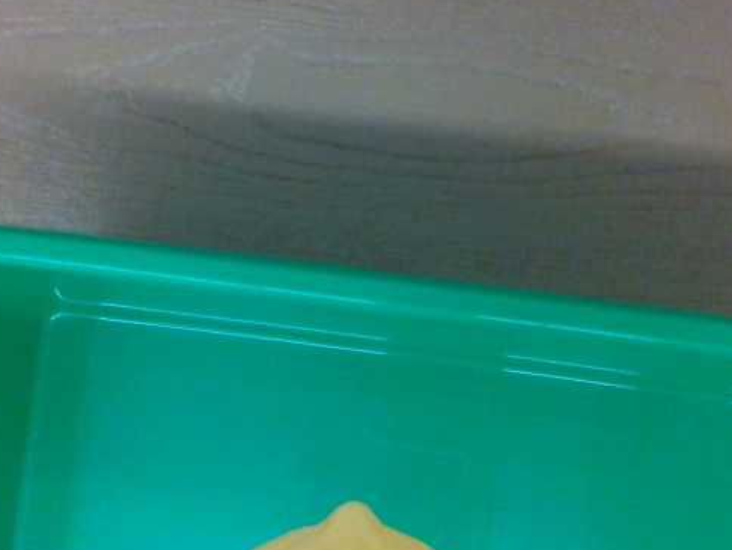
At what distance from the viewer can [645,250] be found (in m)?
0.421

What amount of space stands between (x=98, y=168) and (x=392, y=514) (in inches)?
8.39

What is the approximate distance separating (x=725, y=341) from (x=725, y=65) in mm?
176

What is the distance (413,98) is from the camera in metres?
0.426

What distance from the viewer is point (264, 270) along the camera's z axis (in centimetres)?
30.2

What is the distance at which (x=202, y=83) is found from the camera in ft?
1.418

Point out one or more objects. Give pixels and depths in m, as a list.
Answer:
- green plastic bin [309,284]: 0.301 m

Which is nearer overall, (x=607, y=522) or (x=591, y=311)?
(x=591, y=311)

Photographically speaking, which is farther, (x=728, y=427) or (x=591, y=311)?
(x=728, y=427)

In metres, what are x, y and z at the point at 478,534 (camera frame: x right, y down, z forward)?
(0.051, 0.119, 0.420)

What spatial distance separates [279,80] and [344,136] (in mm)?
40

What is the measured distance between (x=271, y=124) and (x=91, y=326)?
127 millimetres

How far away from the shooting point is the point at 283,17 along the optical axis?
430mm

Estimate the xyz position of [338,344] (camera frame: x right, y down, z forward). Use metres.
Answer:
(-0.013, 0.032, 0.422)

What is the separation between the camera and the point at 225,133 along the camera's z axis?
43.1 centimetres

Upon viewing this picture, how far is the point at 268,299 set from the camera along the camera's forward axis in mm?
307

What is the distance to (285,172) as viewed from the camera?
0.429m
